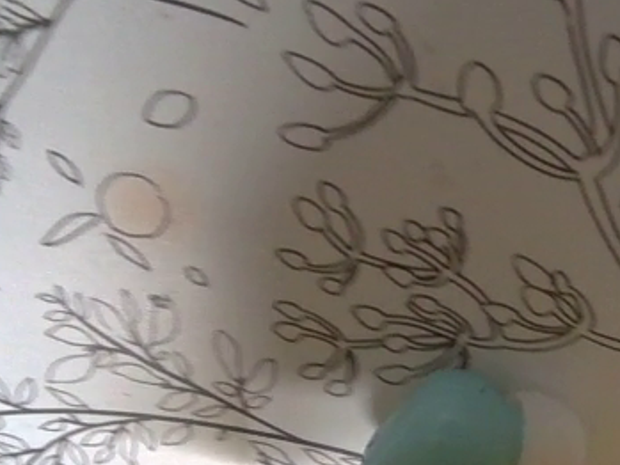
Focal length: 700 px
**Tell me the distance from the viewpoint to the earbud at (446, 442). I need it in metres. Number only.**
0.084

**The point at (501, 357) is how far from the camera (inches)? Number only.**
3.4

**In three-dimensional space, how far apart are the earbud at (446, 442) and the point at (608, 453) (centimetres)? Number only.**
2.4

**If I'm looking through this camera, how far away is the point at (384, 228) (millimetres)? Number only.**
82

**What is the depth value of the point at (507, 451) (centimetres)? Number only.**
8.6

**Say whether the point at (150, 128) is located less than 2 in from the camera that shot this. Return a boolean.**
false

